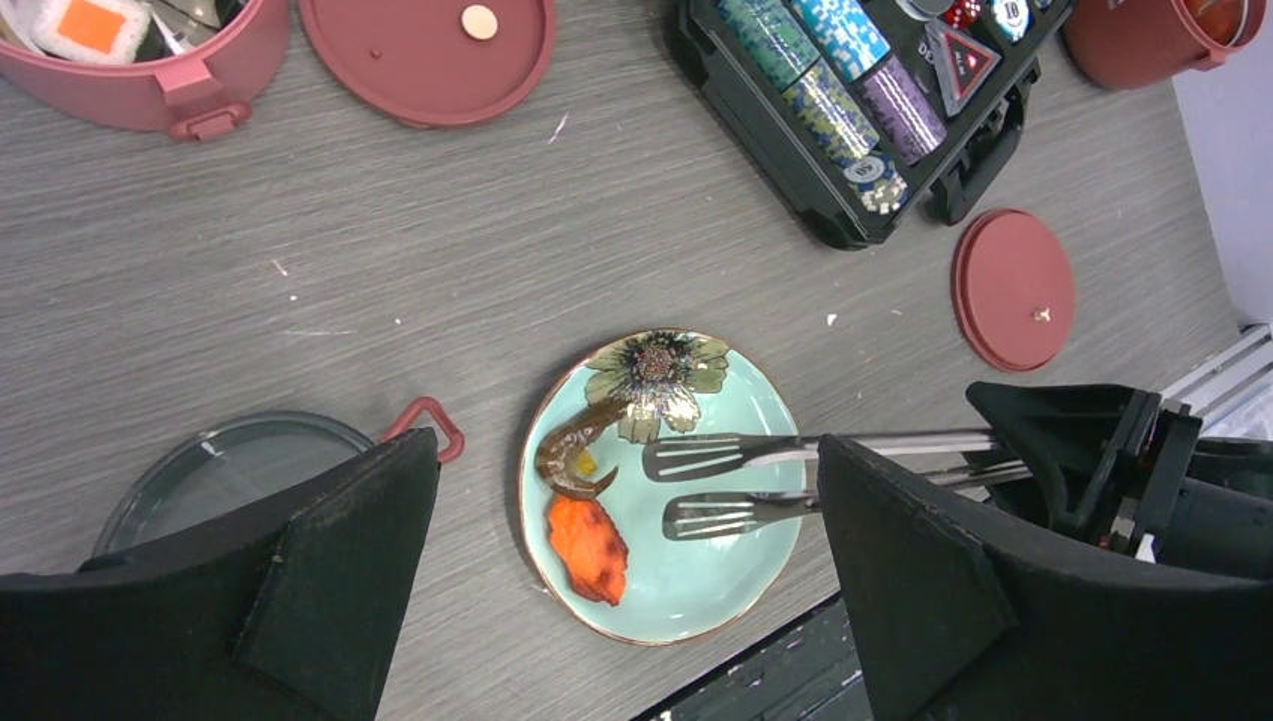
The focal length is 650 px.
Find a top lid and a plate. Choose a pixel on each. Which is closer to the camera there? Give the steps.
Top lid: pixel (439, 59), depth ≈ 38.5 cm
Plate: pixel (695, 579), depth ≈ 42.6 cm
Comparison: 38.5 < 42.6
Closer: top lid
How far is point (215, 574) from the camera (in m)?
0.071
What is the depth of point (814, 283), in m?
0.486
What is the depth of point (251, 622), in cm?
7.7
